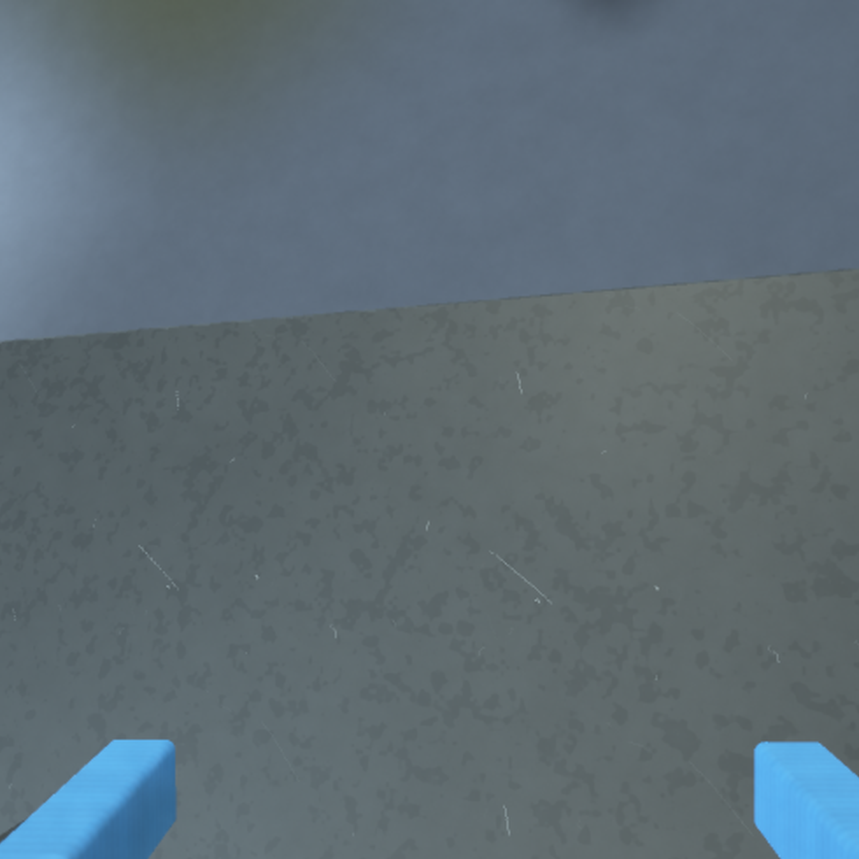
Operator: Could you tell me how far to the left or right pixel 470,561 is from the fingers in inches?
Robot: right: 0.2 inches
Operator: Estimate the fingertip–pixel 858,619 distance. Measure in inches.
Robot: 9.5 inches
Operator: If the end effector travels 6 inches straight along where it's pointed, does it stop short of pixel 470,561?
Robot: yes
